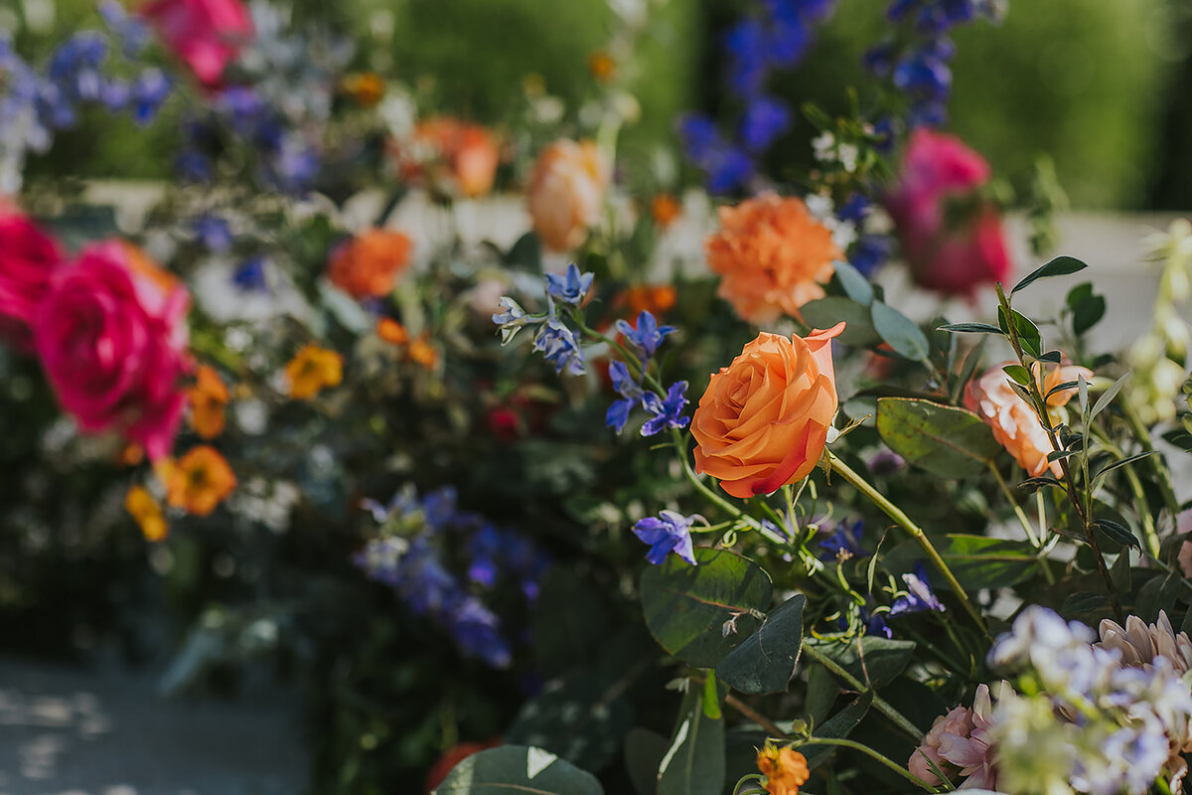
<question>Sanity check: how long is the magenta rose bloom at (117, 344) really? A rough figure will do.</question>
<answer>10 cm.</answer>
<question>quick check: the flower stem at (911, 530) or the magenta rose bloom at (117, 344) closer to cam?</question>
<answer>The flower stem.</answer>
<question>What is the distance between the camera and the blue flower cluster at (434, 577)? A rough figure will do.</question>
<answer>61 cm.</answer>
<question>What is the direct line distance between the flower stem at (911, 530) and the blue flower cluster at (434, 577)? A rough figure will do.</question>
<answer>23 cm.</answer>
